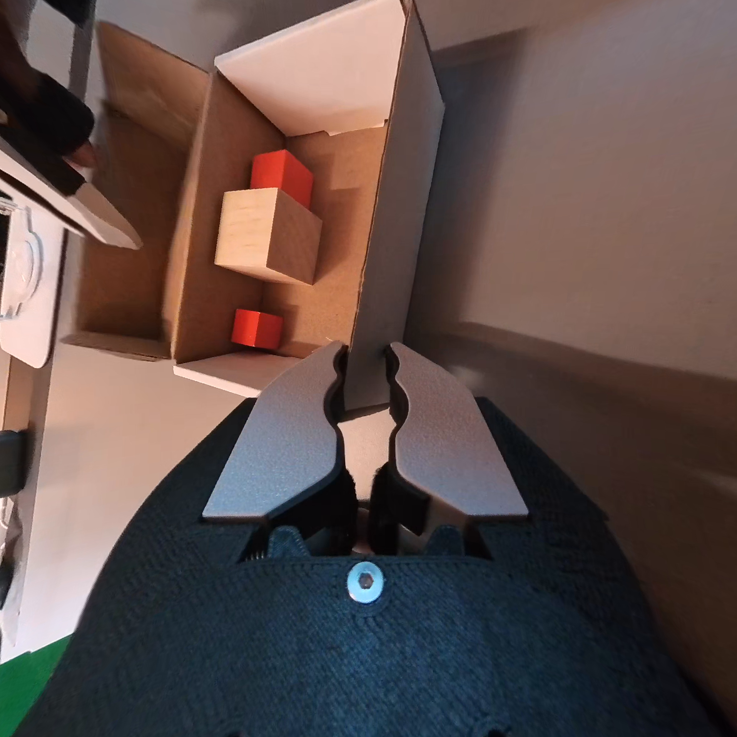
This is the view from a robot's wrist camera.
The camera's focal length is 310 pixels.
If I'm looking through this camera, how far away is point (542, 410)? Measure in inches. 5.2 inches
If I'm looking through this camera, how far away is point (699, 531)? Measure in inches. 4.3 inches
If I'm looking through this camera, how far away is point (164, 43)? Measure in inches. 10.6 inches
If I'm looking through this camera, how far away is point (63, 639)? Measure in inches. 10.0 inches
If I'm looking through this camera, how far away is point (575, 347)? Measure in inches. 5.0 inches
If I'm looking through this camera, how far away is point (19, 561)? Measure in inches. 15.2 inches
